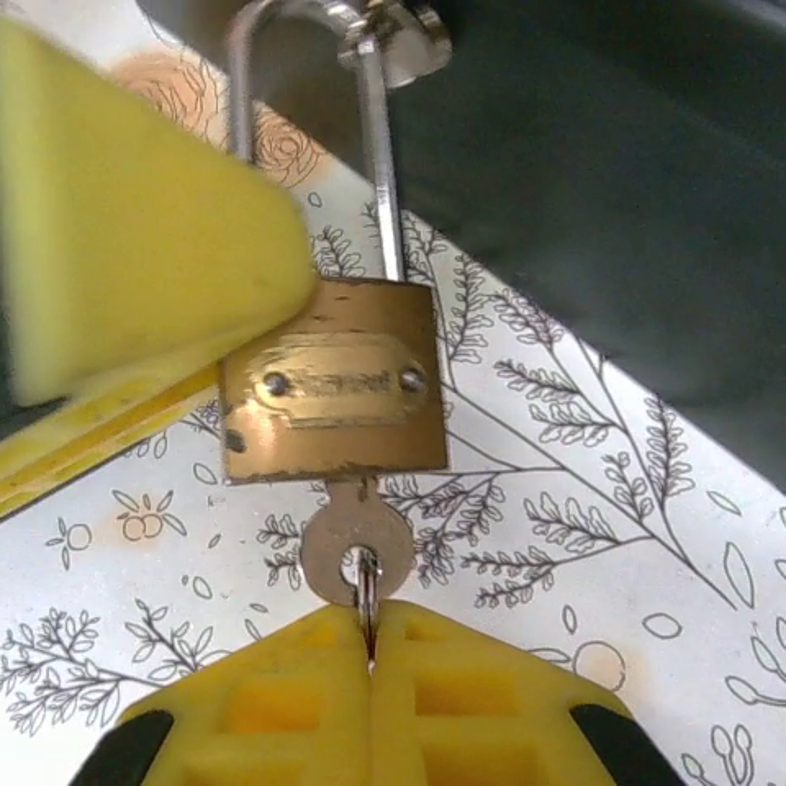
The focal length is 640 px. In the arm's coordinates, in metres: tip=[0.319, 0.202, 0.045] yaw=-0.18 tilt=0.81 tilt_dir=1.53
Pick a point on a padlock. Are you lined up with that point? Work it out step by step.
Padlock: at (329, 397)
Going straight down, the gripper lands at: (392, 635)
Error right in the image: about -0.001 m
Error up in the image: about 0.027 m
Image right, in the arm's axes = (cos(yaw), sin(yaw)) = (cos(-0.18), sin(-0.18)) = (0.984, -0.179)
Image up, in the arm's axes = (-sin(yaw), cos(yaw)) = (0.179, 0.984)
Move = error right * image right + error up * image up = -0.001 * (0.984, -0.179) + 0.027 * (0.179, 0.984) = (0.004, 0.027) m
New position = tip + move = (0.319, 0.202) + (0.004, 0.027) = (0.323, 0.229) m
Length of the move = sqrt(0.004^2 + 0.027^2) = 0.027 m
Lined up (within 0.02 m)? 0.027 >= 0.02, so no
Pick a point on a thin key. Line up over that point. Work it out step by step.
Thin key: at (354, 519)
Going straight down, the gripper lands at: (392, 635)
Error right in the image: about -0.002 m
Error up in the image: about 0.016 m
Image right, in the arm's axes = (cos(yaw), sin(yaw)) = (cos(-0.18), sin(-0.18)) = (0.984, -0.179)
Image up, in the arm's axes = (-sin(yaw), cos(yaw)) = (0.179, 0.984)
Move = error right * image right + error up * image up = -0.002 * (0.984, -0.179) + 0.016 * (0.179, 0.984) = (0.001, 0.016) m
New position = tip + move = (0.319, 0.202) + (0.001, 0.016) = (0.320, 0.218) m
Length of the move = sqrt(0.001^2 + 0.016^2) = 0.016 m
Lined up to begin with (within 0.02 m)? 0.016 < 0.02, so yes
